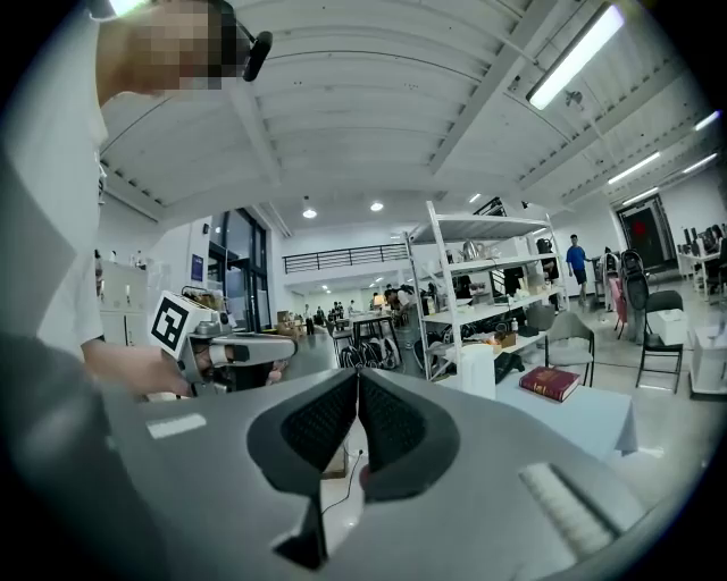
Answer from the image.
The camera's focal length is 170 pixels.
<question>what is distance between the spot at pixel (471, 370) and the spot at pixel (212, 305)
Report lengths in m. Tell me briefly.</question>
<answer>approx 3.32 metres</answer>
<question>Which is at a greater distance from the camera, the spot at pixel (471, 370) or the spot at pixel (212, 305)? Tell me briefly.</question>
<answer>The spot at pixel (212, 305) lies farther out.</answer>
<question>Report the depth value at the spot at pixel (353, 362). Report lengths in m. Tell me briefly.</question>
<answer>I'd estimate 2.15 metres.</answer>
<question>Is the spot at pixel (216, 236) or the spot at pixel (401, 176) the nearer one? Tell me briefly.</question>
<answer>The spot at pixel (401, 176), it seems.</answer>
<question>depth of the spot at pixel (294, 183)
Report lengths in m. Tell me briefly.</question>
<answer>The camera is 1.73 metres from the spot at pixel (294, 183).</answer>
